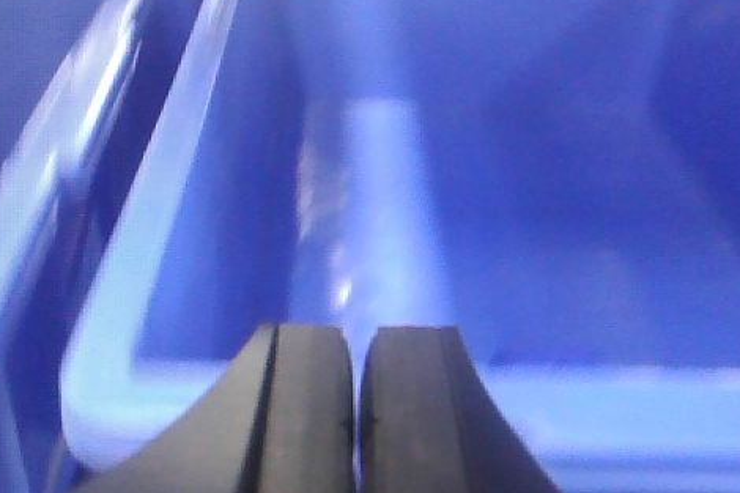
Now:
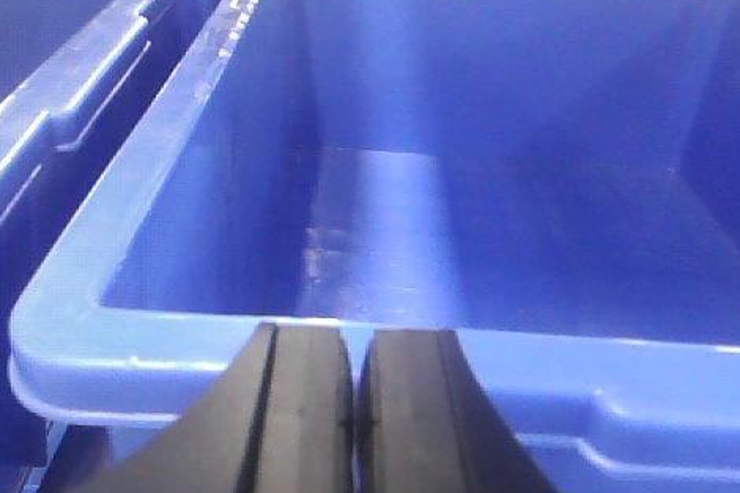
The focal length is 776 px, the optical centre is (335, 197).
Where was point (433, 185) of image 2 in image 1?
[415, 136]
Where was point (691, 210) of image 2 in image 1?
[658, 148]
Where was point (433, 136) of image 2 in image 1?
[413, 86]
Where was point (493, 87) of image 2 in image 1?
[469, 37]
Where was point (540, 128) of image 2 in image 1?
[515, 74]
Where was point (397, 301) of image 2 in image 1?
[384, 259]
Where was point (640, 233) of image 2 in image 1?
[608, 176]
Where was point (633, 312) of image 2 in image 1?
[600, 256]
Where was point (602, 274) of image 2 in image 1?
[572, 220]
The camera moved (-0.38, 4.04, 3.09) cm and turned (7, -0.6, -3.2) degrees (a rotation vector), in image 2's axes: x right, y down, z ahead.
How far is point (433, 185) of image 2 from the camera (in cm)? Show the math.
Match in image 1: (415, 136)
Lens distortion: small
Corrected for the turn = (415, 136) rotated by (-7, 0.6, 3.2) degrees = (424, 236)
Shift in y = 236 - 185 = 51 px
Pixels from centre = 236 - 197 = 39 px
Depth = (focal length × move down - pixels from centre × move ahead) / shift = (776 × 4.04 - 39 × 3.09) / 51 = (3135.04 - 120.51) / 51 = 3014.53 / 51 = 59.1 cm
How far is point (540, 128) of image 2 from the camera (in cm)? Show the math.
Match in image 1: (515, 74)
Lens distortion: small
Corrected for the turn = (515, 74) rotated by (-7, 0.6, 3.2) degrees = (525, 180)
Shift in y = 180 - 128 = 52 px
Pixels from centre = 180 - 197 = -17 px
Depth = (focal length × move down - pixels from centre × move ahead) / shift = (776 × 4.04 - (-17) × 3.09) / 52 = (3135.04 - (-52.53)) / 52 = 3187.57 / 52 = 61.3 cm
